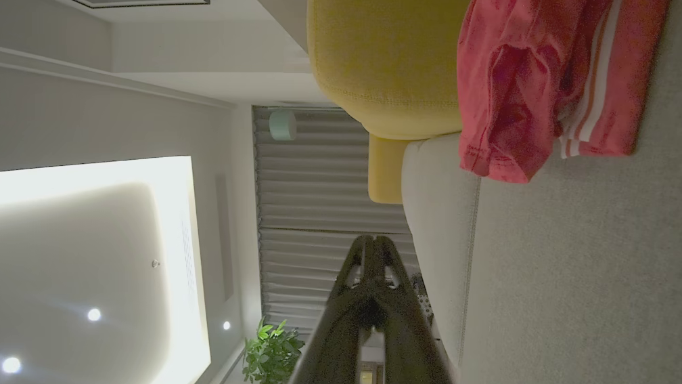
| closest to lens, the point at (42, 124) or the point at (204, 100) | the point at (42, 124) |
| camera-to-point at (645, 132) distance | 0.16 meters |
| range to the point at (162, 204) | 2.79 meters |
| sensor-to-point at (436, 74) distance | 0.58 meters |
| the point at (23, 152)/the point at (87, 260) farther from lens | the point at (87, 260) |
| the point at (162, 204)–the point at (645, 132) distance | 3.07 meters |
